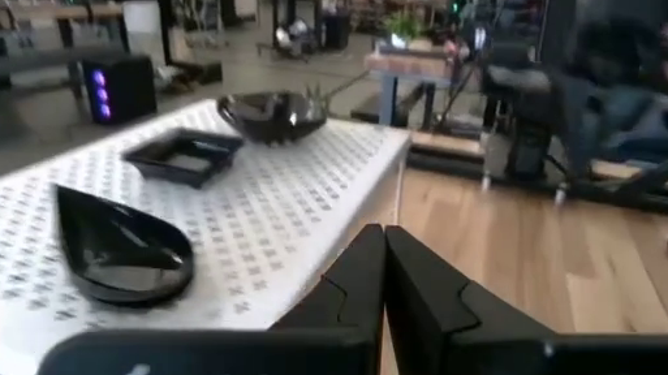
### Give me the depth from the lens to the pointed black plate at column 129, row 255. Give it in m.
Approximately 0.198 m

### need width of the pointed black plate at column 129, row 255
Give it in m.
Approximately 0.063 m

